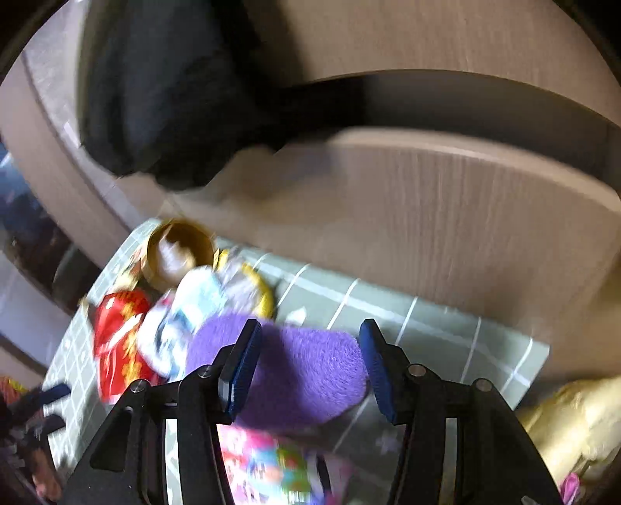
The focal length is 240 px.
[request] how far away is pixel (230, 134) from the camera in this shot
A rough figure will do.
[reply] 9 centimetres.
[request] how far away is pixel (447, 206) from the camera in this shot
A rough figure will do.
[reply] 8 centimetres.
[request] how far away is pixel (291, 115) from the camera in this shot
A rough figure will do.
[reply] 9 centimetres.
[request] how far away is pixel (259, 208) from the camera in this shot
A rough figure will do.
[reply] 17 centimetres.
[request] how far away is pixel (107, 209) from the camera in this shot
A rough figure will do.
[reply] 55 centimetres.
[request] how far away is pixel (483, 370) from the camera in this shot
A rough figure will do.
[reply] 10 centimetres.
